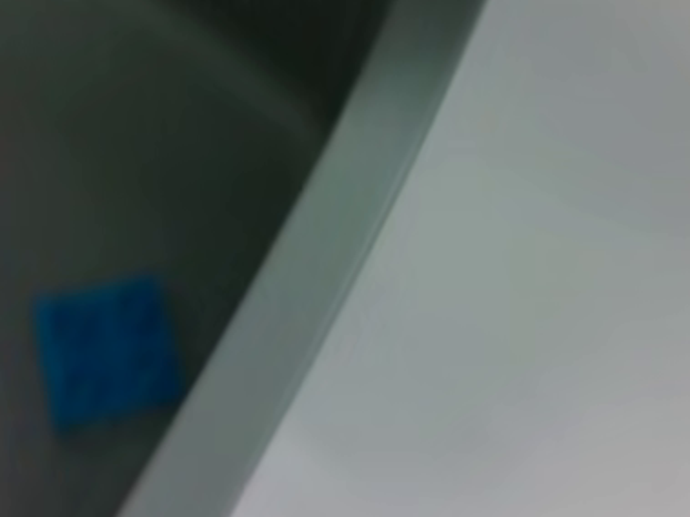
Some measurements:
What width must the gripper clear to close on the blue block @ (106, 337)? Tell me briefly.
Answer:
A grasp on the blue block @ (106, 337) requires a jaw opening of about 3.1 centimetres.
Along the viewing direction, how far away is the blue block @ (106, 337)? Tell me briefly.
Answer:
Relative to the camera, the blue block @ (106, 337) sits at a depth of 26.9 centimetres.
